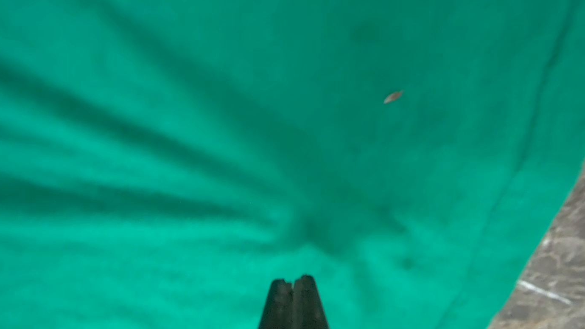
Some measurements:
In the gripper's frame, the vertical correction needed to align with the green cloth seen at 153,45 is 7.1 centimetres up.
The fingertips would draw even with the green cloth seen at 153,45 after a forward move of 2.5 centimetres.
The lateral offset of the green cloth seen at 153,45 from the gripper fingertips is 4.3 centimetres to the left.
